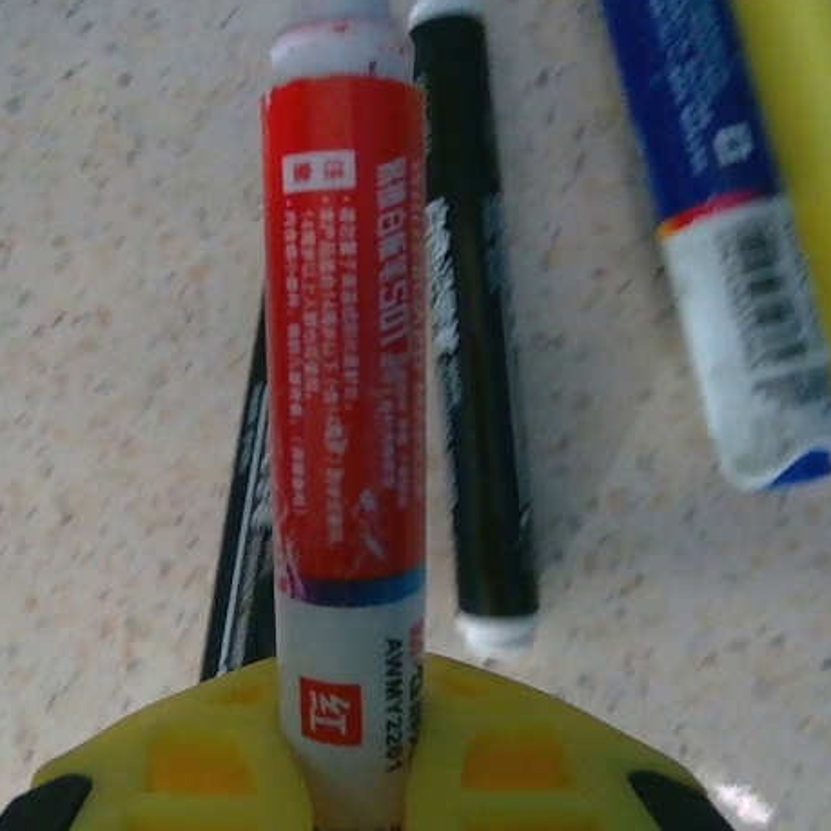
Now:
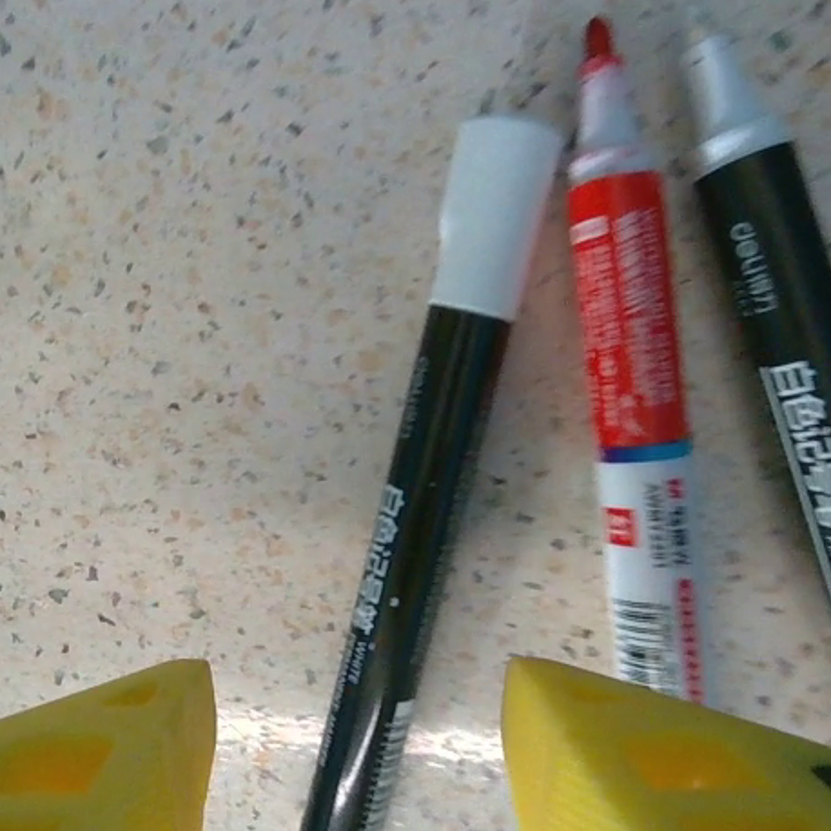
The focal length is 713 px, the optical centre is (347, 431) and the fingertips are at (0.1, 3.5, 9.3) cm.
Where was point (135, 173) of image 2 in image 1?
out of view
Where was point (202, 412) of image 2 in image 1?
[61, 334]
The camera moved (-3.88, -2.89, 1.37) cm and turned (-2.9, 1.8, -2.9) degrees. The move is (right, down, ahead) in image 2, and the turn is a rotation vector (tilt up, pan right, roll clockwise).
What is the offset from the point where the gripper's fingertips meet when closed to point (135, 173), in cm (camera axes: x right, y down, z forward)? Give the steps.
Same point in image 1: out of view, so can't triangulate
Estimated depth ≈ 13.9 cm
Right of the camera = (x − centre x) × depth ÷ focal length = (135 − 347) × 13.9 ÷ 713 = -4.1 cm
Down from the camera = (y − centre y) × depth ÷ focal length = (173 − 431) × 13.9 ÷ 713 = -5.0 cm
From the fingertips = (right, down, depth) − fingertips = (-4.1, -5.0, 13.9) − (0.1, 3.5, 9.3) = (-4.2, -8.5, 4.6) cm
Between the fingers? no
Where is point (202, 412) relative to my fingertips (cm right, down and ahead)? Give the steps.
Same point in image 1: (61, 334)
Lens distortion: small
Without the rotation = (61, 334) rotated by (2.9, -1.8, 2.9) degrees = (38, 280)
Disparity in x = 38 − 202 = -164 px
Pixels from centre = 38 − 347 = -309 px
Depth = (focal length × move right − pixels from centre × move ahead) ÷ disparity = (713 × (-3.88) − (-309) × 1.37) ÷ (-164) = (-2766.44 − (-423.33)) ÷ (-164) = -2343.11 ÷ (-164) = 14.3 cm
Right of the camera = (x − centre x) × depth ÷ focal length = (202 − 347) × 14.3 ÷ 713 = -2.9 cm
Down from the camera = (y − centre y) × depth ÷ focal length = (412 − 431) × 14.3 ÷ 713 = -0.4 cm
From the fingertips = (right, down, depth) − fingertips = (-2.9, -0.4, 14.3) − (0.1, 3.5, 9.3) = (-3.0, -3.9, 5.0) cm
Between the fingers? no
